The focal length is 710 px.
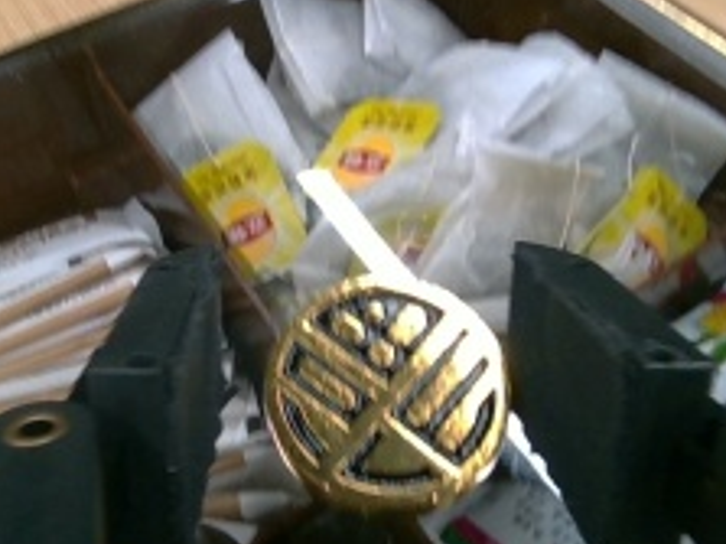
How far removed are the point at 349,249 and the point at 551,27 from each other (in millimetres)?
102

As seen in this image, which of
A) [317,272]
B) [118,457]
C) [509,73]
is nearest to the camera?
[118,457]

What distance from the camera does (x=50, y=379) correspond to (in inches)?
5.34

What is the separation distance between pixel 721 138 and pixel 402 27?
0.09 m

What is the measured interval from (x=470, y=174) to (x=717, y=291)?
6.9cm

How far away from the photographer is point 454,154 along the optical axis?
0.15 m

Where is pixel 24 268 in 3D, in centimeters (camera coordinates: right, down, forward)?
(-7.7, -0.1, 15.5)

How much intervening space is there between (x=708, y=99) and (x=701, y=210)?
0.03 meters

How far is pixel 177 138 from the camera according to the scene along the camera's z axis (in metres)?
0.18

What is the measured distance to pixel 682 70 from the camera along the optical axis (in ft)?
0.59

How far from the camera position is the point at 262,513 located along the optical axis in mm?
114

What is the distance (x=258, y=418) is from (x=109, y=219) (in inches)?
2.98

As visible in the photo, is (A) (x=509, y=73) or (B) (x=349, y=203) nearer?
(B) (x=349, y=203)

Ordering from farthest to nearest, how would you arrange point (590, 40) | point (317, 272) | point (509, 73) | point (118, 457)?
point (590, 40), point (509, 73), point (317, 272), point (118, 457)

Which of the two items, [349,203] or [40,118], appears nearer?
[349,203]

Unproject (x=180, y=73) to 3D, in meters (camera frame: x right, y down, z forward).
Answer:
(-0.049, -0.053, 0.185)

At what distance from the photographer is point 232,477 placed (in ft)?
0.38

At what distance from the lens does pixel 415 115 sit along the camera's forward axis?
17.0 centimetres

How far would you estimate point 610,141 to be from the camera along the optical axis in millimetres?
171

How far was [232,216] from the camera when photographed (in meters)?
0.17

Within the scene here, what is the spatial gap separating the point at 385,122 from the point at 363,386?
10.3cm

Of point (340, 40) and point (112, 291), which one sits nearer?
point (112, 291)

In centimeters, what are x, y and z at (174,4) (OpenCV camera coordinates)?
(-4.9, -6.9, 17.7)
